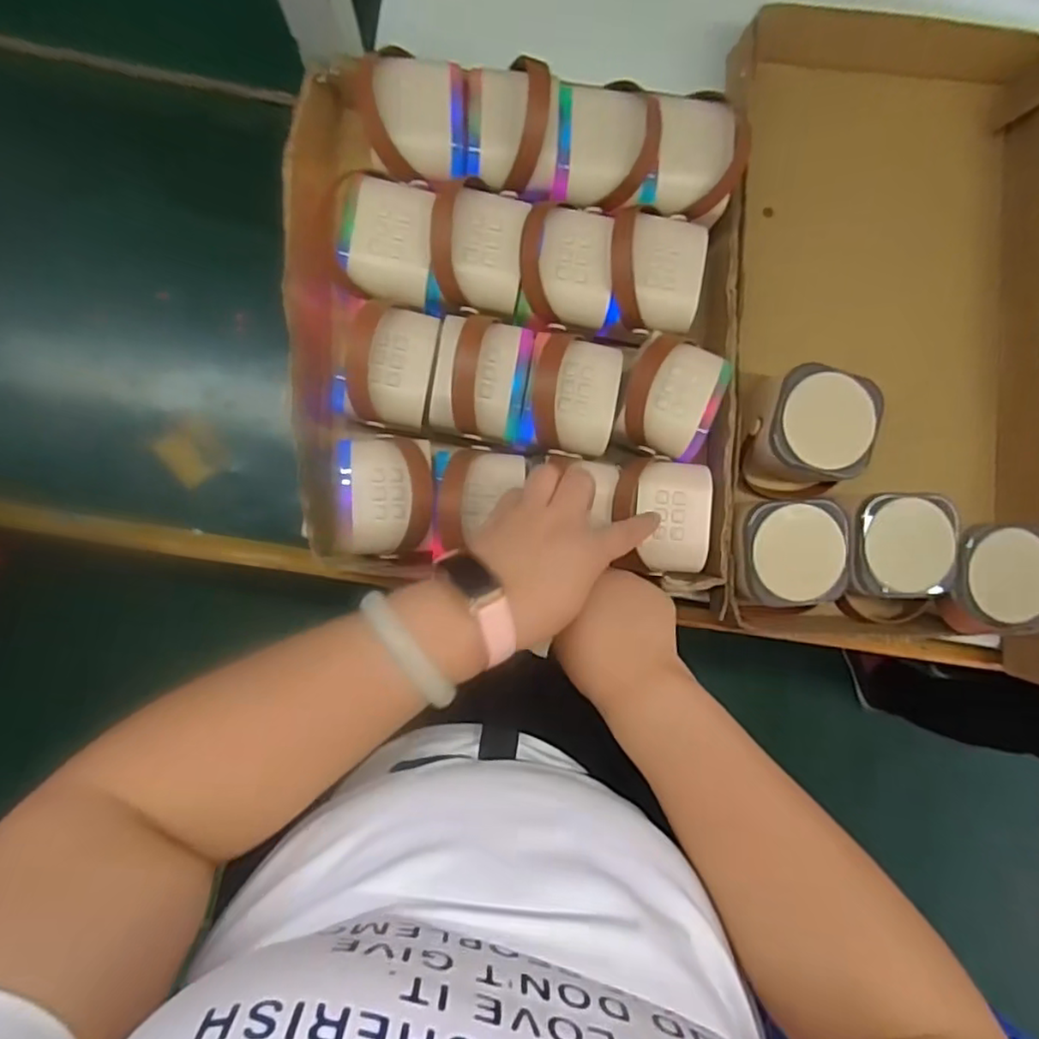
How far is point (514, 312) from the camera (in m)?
0.459
